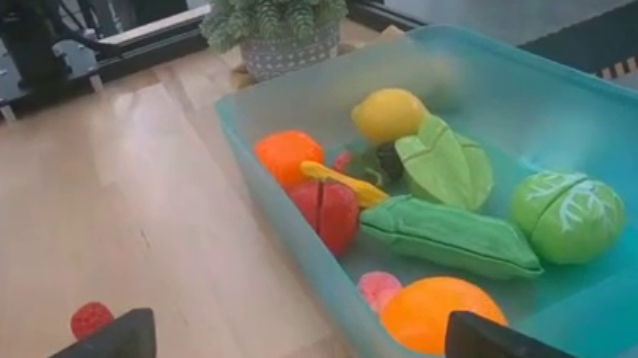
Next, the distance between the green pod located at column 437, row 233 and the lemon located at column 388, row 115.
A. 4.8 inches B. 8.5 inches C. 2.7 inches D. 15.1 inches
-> A. 4.8 inches
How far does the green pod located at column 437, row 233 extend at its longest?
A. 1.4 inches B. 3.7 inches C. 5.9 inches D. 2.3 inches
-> B. 3.7 inches
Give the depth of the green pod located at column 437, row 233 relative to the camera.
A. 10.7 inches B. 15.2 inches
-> A. 10.7 inches
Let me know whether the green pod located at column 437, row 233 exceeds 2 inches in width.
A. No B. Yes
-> A. No
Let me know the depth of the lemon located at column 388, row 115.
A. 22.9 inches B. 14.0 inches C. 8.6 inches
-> B. 14.0 inches
